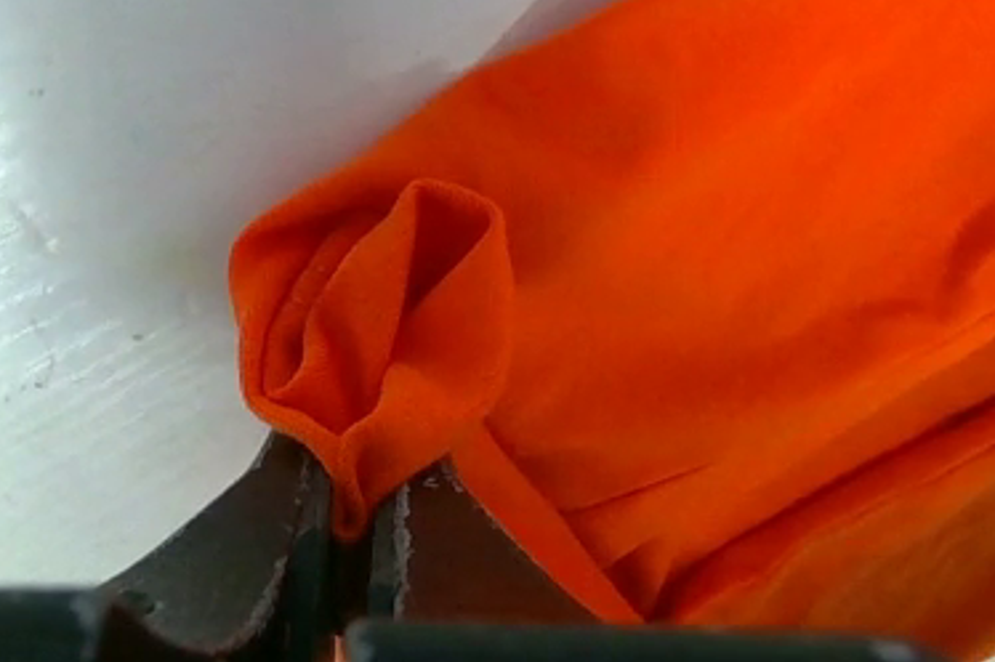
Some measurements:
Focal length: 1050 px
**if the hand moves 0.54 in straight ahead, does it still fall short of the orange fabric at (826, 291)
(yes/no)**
yes

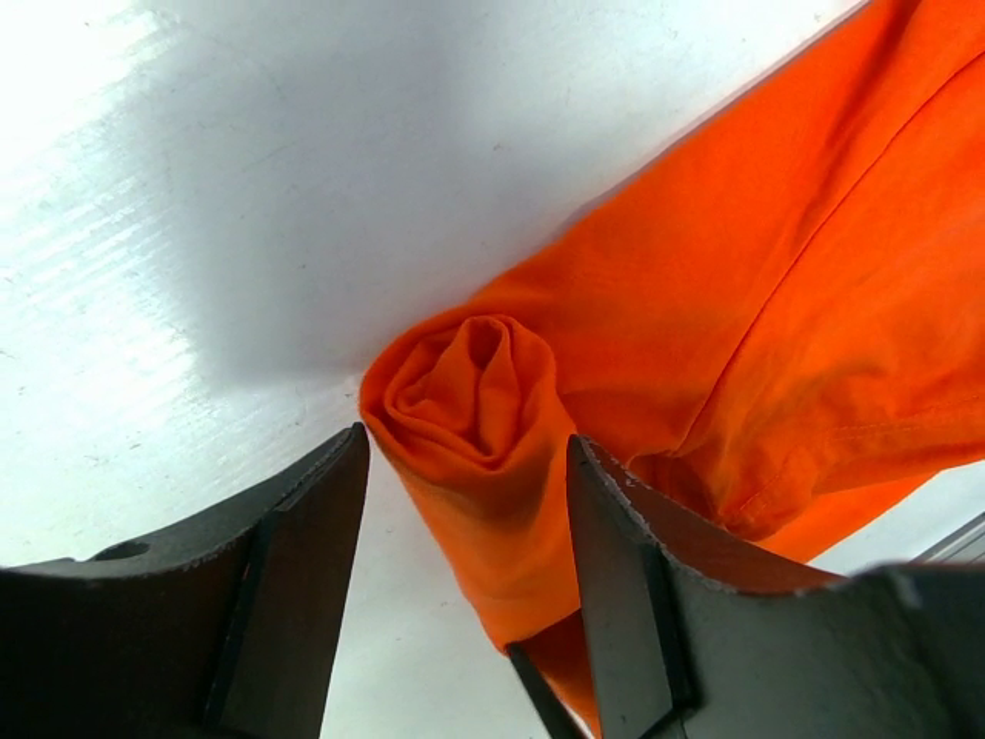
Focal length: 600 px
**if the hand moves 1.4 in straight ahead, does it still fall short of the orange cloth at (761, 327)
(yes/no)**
yes

